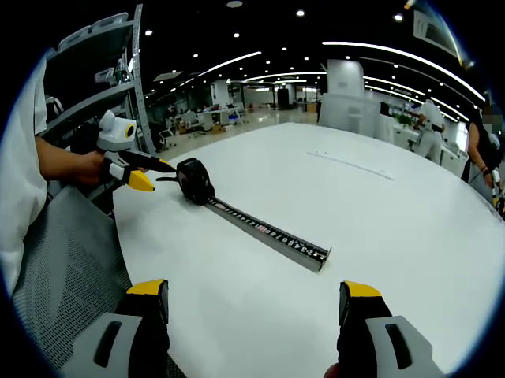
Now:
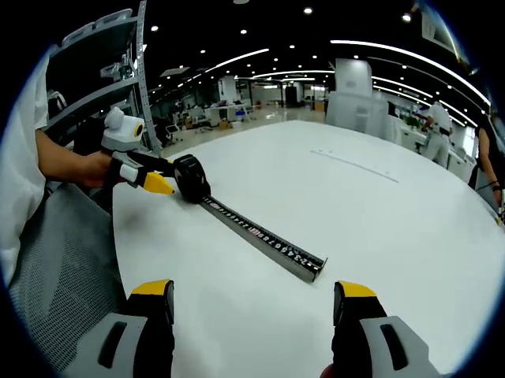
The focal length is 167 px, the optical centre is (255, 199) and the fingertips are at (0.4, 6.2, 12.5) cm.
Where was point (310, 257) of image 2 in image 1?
[316, 248]
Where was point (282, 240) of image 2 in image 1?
[289, 235]
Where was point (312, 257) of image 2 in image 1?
[317, 248]
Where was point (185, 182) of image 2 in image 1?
[188, 184]
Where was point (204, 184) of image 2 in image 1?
[208, 186]
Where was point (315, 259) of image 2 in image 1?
[320, 250]
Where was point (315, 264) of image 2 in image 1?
[320, 254]
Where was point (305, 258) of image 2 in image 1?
[311, 249]
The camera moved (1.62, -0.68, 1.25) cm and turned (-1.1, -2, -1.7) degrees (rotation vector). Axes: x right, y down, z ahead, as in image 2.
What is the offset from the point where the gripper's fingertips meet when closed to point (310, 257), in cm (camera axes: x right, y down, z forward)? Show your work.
Same point in image 1: (316, 248)
Lens distortion: small
Without the rotation = (316, 248) rotated by (1.1, 2, 1.7) degrees = (321, 247)
Parallax in x = 321 − 310 = 11 px
Pixels from centre = 321 − 255 = 66 px
Depth = (focal length × move right − pixels from centre × move ahead) ÷ parallax = (167 × 1.62 − 66 × 1.25) ÷ 11 = (270.54 − 82.5) ÷ 11 = 188.04 ÷ 11 = 17.1 cm
Right of the camera ≈ 6.2 cm
Down from the camera ≈ 6.5 cm
From the fingertips = (right, down, depth) − fingertips = (6.2, 6.5, 17.1) − (0.4, 6.2, 12.5) = (5.8, 0.3, 4.6) cm
Between the fingers? no
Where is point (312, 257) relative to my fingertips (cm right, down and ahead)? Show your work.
Same point in image 1: (317, 248)
Lens distortion: small
Without the rotation = (317, 248) rotated by (1.1, 2, 1.7) degrees = (322, 247)
Parallax in x = 322 − 312 = 10 px
Pixels from centre = 322 − 255 = 67 px
Depth = (focal length × move right − pixels from centre × move ahead) ÷ parallax = (167 × 1.62 − 67 × 1.25) ÷ 10 = (270.54 − 83.75) ÷ 10 = 186.79 ÷ 10 = 18.7 cm
Right of the camera ≈ 6.9 cm
Down from the camera ≈ 7.2 cm
From the fingertips = (right, down, depth) − fingertips = (6.9, 7.2, 18.7) − (0.4, 6.2, 12.5) = (6.5, 1.0, 6.2) cm
Between the fingers? no
